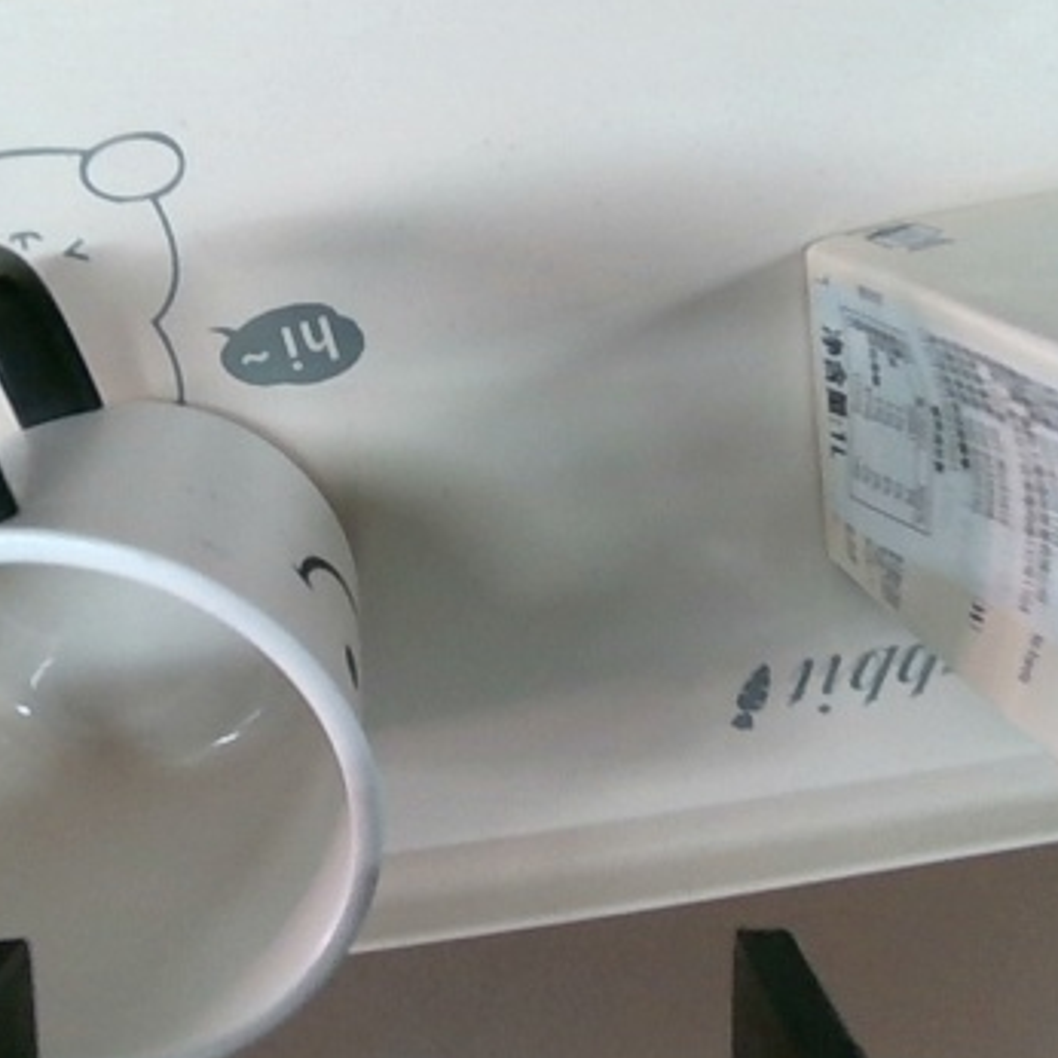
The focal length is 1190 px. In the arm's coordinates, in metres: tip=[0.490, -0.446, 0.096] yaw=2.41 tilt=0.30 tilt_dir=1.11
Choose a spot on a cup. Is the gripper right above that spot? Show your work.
Cup: pixel (59, 726)
Spot straight below the gripper: (387, 879)
Offset right in the image ~ -0.070 m
Offset up in the image ~ -0.020 m, after correcting for the viewing angle (in raw pixels, the point is above the landing spot)
Image right, in the arm's axes = (cos(yaw), sin(yaw)) = (cos(2.41), sin(2.41)) = (-0.744, 0.668)
Image up, in the arm's axes = (-sin(yaw), cos(yaw)) = (-0.668, -0.744)
Move = offset right * image right + offset up * image up = -0.070 * (-0.744, 0.668) + (-0.020) * (-0.668, -0.744) = (0.065, -0.032) m
Target = tip + move = (0.490, -0.446) + (0.065, -0.032) = (0.555, -0.478) m
Length of the move = sqrt(0.065**2 + (-0.032)**2) = 0.072 m
Lined up (within 0.02 m)? 0.072 >= 0.02, so no
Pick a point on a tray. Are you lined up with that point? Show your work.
Tray: pixel (438, 178)
Spot straight below the gripper: (387, 879)
Offset right in the image ~ 0.017 m
Offset up in the image ~ 0.093 m
Image right, in the arm's axes = (cos(yaw), sin(yaw)) = (cos(2.41), sin(2.41)) = (-0.744, 0.668)
Image up, in the arm's axes = (-sin(yaw), cos(yaw)) = (-0.668, -0.744)
Move = offset right * image right + offset up * image up = 0.017 * (-0.744, 0.668) + 0.093 * (-0.668, -0.744) = (-0.075, -0.058) m
Target = tip + move = (0.490, -0.446) + (-0.075, -0.058) = (0.415, -0.504) m
Length of the move = sqrt((-0.075)**2 + (-0.058)**2) = 0.095 m
Lined up (within 0.02 m)? 0.095 >= 0.02, so no
